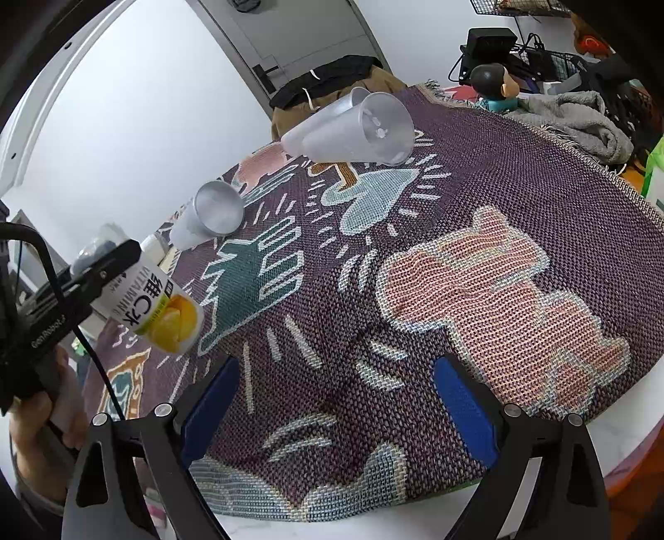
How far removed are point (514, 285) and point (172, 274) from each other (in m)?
0.473

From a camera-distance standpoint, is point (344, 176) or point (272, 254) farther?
point (344, 176)

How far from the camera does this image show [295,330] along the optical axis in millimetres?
178

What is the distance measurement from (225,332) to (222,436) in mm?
96

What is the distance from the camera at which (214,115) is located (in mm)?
1288

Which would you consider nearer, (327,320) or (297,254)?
(327,320)

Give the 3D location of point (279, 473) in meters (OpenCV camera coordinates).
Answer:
(-0.033, 0.108, 0.115)

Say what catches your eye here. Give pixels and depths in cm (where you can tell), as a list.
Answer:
- grey towel (577, 121)
- bottle (156, 310): 16.8 cm
- patterned cloth (477, 233): 15.0 cm
- figurine (494, 87)

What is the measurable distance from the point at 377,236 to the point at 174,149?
190.9 centimetres

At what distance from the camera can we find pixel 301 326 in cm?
17.5

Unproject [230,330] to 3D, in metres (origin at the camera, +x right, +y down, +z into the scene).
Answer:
(-0.094, 0.040, 0.213)

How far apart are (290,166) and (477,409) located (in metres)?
0.465

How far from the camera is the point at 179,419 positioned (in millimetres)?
64

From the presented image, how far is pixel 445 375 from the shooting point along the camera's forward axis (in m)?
0.099

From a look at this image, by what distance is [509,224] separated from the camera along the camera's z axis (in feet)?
0.478

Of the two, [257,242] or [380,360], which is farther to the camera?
[257,242]

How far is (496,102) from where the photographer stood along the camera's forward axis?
0.743 ft

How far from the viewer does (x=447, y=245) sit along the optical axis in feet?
0.502
